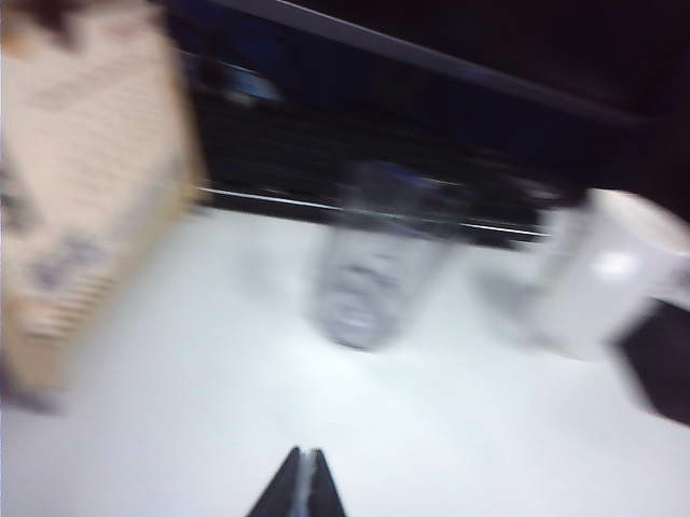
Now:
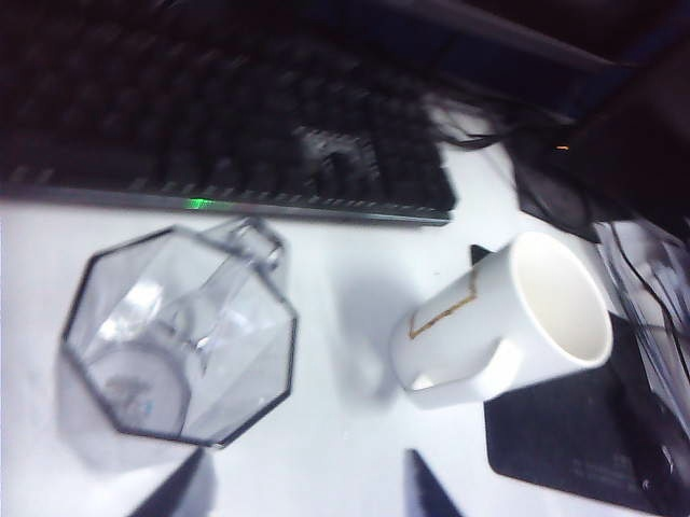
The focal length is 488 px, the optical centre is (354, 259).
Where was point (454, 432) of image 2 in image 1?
[598, 380]
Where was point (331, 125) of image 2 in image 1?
[443, 174]
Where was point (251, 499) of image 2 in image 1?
[445, 385]
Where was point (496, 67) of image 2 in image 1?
[555, 155]
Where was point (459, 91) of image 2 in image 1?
[529, 174]
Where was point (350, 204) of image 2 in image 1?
[469, 217]
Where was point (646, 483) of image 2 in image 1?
out of view
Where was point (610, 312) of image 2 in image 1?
out of view
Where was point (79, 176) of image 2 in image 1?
[301, 193]
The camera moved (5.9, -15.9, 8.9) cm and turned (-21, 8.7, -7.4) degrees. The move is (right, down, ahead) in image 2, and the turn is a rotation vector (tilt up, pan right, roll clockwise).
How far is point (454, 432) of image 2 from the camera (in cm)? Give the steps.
In image 1: (598, 380)
Lens distortion: small
With the camera's turn undone = (598, 380) rotated by (21, -8.7, 7.4) degrees = (500, 220)
Parallax in y = 220 − 432 = -212 px
Pixels from centre = 220 − 259 = -39 px
Depth = (focal length × move down − pixels from centre × move ahead) / parallax = (488 × (-15.9) − (-39) × 8.9) / (-212) = (-7759.2 − (-347.1)) / (-212) = -7412.1 / (-212) = 35.0 cm
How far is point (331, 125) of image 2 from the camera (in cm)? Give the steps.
In image 1: (443, 174)
Lens distortion: small
With the camera's turn undone = (443, 174) rotated by (21, -8.7, 7.4) degrees = (398, -19)
Parallax in y = -19 − 125 = -144 px
Pixels from centre = -19 − 259 = -278 px
Depth = (focal length × move down − pixels from centre × move ahead) / parallax = (488 × (-15.9) − (-278) × 8.9) / (-144) = (-7759.2 − (-2474.2)) / (-144) = -5285 / (-144) = 36.7 cm
